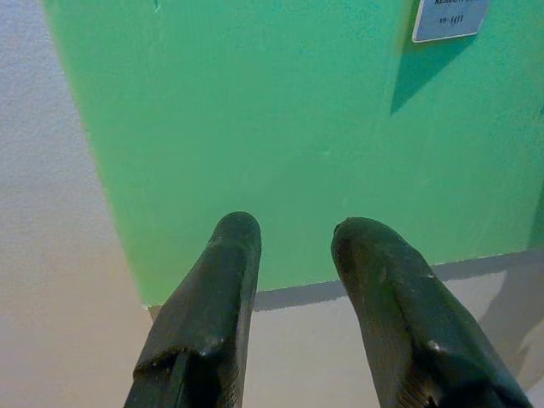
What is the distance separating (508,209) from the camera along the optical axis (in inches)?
11.51

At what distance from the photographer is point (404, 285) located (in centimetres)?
6.5

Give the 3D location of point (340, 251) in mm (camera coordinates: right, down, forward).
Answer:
(19, 13, 95)

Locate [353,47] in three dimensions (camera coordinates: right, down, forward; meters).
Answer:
(0.043, -0.083, 0.185)

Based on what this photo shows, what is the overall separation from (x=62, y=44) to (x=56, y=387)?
304 mm

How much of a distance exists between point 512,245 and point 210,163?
29.5cm

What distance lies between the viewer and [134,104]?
0.585 ft

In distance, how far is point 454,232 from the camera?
293 millimetres

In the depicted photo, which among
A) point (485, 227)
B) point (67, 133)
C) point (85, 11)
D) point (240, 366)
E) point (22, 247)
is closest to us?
point (240, 366)

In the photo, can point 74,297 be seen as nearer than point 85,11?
No

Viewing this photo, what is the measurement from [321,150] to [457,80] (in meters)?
0.092

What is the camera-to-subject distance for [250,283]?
2.91 inches

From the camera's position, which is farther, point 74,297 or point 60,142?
point 74,297

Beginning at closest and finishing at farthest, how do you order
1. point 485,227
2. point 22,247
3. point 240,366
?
point 240,366
point 22,247
point 485,227

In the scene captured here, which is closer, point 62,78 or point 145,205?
point 62,78

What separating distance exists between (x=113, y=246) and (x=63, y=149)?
7.4cm

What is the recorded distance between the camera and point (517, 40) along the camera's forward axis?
8.05 inches

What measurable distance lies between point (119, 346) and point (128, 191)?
170 mm

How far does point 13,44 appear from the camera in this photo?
0.522 ft

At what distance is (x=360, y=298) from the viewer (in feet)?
0.269

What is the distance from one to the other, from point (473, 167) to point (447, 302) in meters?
0.229

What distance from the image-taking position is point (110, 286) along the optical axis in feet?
0.842

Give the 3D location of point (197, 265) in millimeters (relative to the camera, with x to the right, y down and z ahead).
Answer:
(-15, 13, 71)
